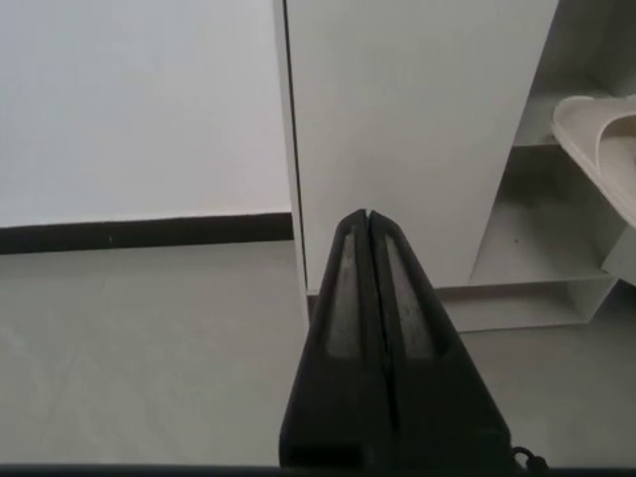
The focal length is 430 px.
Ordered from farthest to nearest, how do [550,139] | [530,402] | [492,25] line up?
[530,402]
[550,139]
[492,25]

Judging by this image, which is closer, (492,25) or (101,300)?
(492,25)

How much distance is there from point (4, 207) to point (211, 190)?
37.1 cm

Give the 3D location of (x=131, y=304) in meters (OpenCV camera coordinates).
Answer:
(-0.329, 0.116, 0.766)

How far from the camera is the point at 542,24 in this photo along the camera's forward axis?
1.224 feet

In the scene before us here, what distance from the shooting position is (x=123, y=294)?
2.550ft

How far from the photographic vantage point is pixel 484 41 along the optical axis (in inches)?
15.12

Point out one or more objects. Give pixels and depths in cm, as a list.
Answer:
- white slippers (632, 167): 38.6 cm

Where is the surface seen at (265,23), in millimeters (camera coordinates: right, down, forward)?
(-72, -298, 596)

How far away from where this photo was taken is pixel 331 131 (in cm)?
43.7

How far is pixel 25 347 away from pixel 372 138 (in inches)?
26.43

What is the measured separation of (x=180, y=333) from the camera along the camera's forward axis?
730 mm

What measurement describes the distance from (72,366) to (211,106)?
47.3 cm

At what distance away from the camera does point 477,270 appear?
25.84 inches

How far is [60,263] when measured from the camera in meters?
0.82

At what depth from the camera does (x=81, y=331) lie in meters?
0.74

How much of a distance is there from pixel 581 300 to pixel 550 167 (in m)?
0.25

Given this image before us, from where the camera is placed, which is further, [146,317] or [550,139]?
[146,317]
